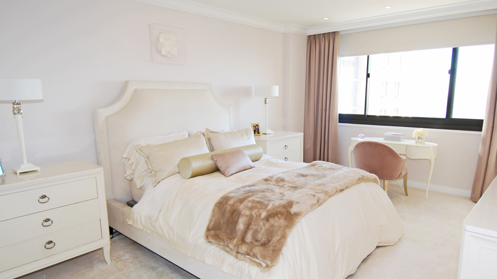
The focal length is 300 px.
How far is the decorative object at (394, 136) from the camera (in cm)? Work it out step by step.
Opposite edges: (383, 136), (403, 137)
Real size: about 30.8 cm
Size in pixels = sqrt((403 - 383)^2 + (137 - 136)^2) = 20 px
Distance = focal length * real size / size in pixels = 300 * 30.8 / 20 = 462.0 cm
